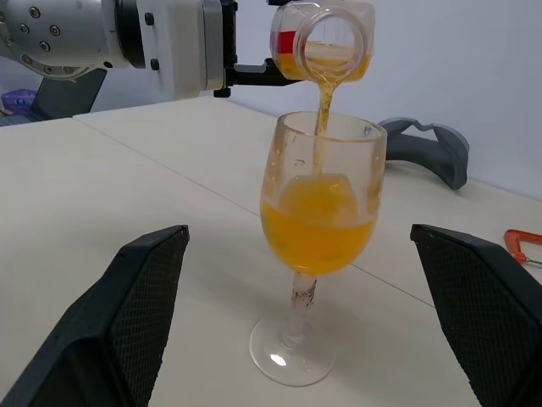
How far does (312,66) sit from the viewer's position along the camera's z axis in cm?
17.2

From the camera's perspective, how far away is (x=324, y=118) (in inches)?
7.16

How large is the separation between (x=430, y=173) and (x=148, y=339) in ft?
1.989

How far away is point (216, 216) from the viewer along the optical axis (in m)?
0.396

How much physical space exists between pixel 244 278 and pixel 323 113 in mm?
180

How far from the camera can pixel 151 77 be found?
18.4 centimetres

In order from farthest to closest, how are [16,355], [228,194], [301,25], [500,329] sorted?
[228,194] → [16,355] → [301,25] → [500,329]

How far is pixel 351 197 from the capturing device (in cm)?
17.0

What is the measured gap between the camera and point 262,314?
274mm

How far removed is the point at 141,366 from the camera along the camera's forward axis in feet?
0.219

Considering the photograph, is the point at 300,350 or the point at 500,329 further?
the point at 300,350

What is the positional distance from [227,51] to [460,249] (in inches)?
6.34

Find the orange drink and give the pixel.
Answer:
(323,101)

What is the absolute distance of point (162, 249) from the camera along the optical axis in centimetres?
8.0

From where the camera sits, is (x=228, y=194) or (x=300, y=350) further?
(x=228, y=194)

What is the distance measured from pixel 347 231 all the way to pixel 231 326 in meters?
0.136

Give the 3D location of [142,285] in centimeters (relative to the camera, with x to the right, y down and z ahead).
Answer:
(-2.6, 1.7, 6.8)

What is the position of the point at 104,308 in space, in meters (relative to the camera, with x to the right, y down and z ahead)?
(-0.029, 0.019, 0.059)
